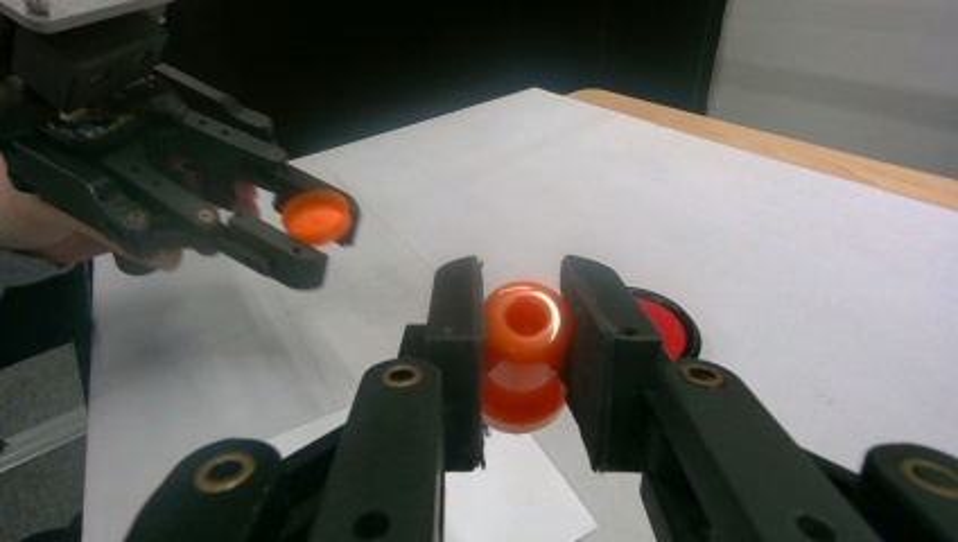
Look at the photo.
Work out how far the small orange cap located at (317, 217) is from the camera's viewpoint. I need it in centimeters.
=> About 19.6 centimeters.
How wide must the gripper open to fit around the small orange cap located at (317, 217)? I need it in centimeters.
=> About 2.6 centimeters.
